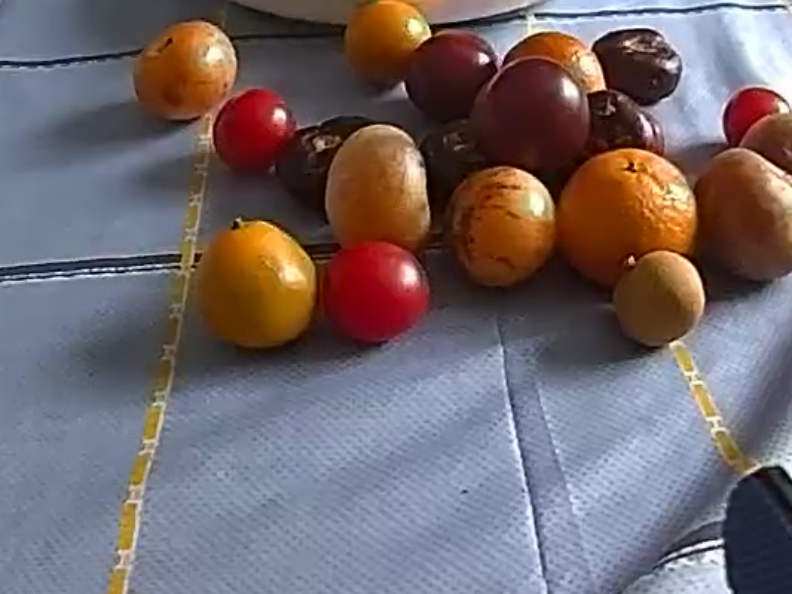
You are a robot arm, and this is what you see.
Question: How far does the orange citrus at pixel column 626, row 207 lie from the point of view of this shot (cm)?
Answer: around 27.7 cm

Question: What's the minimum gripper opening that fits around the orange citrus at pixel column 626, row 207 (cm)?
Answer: around 4.7 cm

